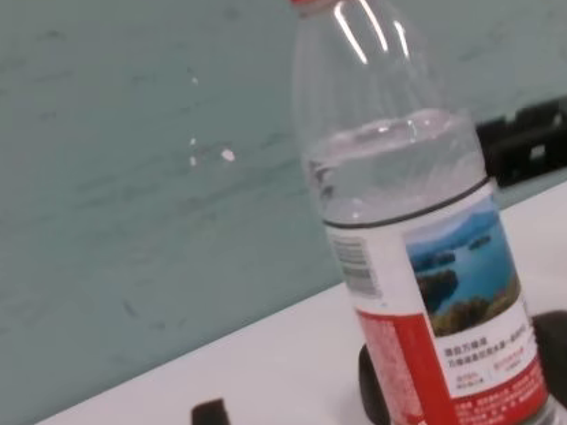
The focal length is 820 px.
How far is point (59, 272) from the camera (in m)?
0.562
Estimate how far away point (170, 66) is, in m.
0.568
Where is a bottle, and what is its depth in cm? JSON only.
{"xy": [400, 186], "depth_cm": 28.7}
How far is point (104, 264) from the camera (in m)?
0.571
